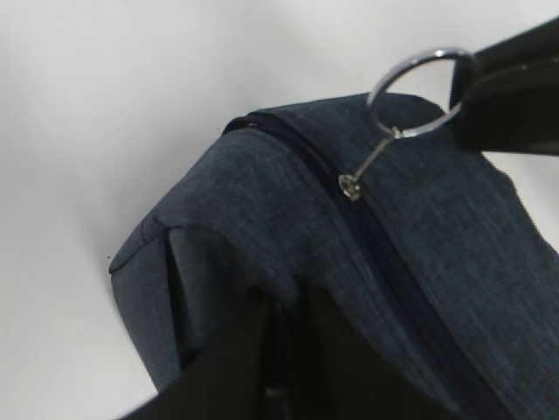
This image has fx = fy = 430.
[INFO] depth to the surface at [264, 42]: 25 cm.
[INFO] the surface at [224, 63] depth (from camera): 24 cm.
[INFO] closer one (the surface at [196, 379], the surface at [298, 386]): The surface at [196, 379].
